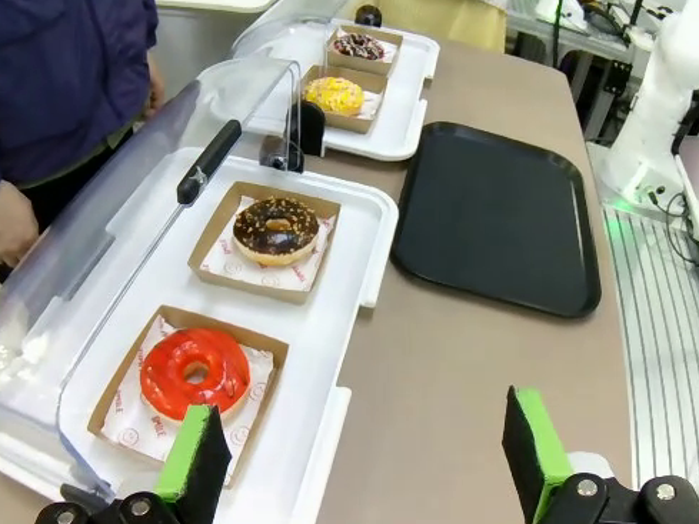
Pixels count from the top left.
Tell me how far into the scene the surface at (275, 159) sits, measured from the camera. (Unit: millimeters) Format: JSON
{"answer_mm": 604}

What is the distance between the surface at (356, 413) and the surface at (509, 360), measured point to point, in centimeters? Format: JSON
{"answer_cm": 17.3}

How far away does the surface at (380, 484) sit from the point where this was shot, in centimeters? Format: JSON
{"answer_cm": 40.9}

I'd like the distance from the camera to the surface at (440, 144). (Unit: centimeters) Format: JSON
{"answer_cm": 76.3}

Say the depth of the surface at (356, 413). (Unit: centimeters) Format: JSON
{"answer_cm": 45.2}

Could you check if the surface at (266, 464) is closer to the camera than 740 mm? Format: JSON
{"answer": true}

